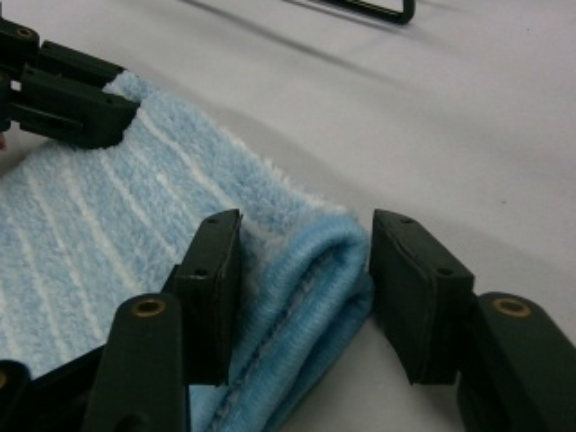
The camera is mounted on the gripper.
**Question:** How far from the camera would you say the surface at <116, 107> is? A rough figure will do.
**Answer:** 5 in, roughly.

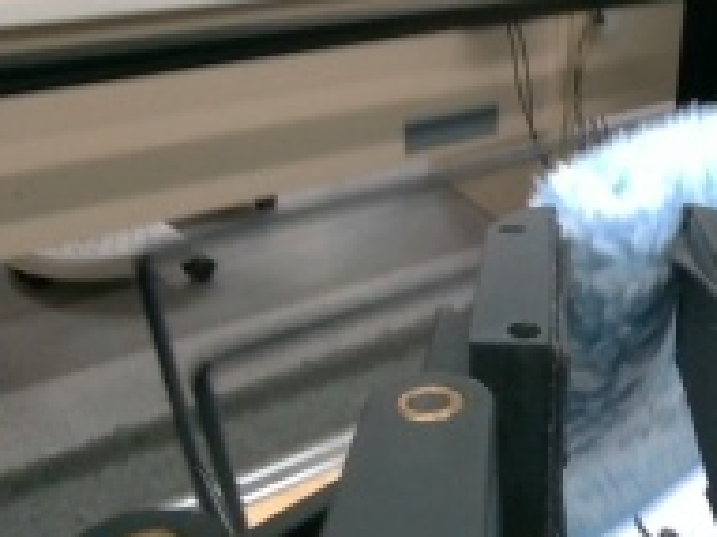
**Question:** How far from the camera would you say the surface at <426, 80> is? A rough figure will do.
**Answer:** 60 in, roughly.

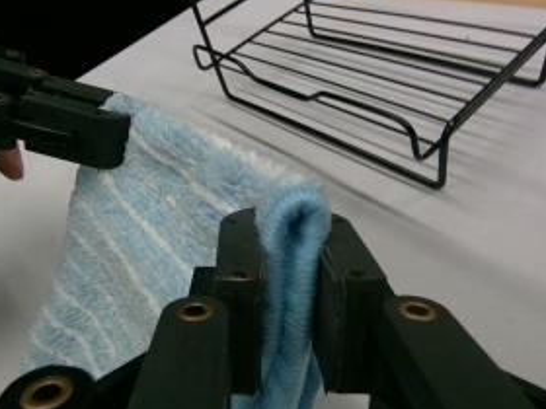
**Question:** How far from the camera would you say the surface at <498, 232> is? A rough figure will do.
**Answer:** 8 in, roughly.

